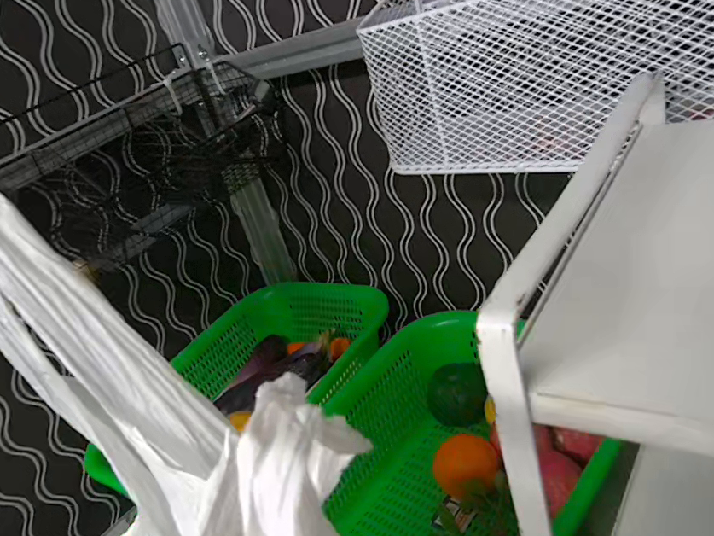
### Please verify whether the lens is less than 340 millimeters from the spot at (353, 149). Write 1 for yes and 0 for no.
0

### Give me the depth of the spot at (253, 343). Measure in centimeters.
84.0

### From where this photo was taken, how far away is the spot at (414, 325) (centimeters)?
65.3

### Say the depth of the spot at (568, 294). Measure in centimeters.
21.0

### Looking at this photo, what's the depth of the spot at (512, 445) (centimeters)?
18.4

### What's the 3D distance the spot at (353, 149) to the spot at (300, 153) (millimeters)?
91

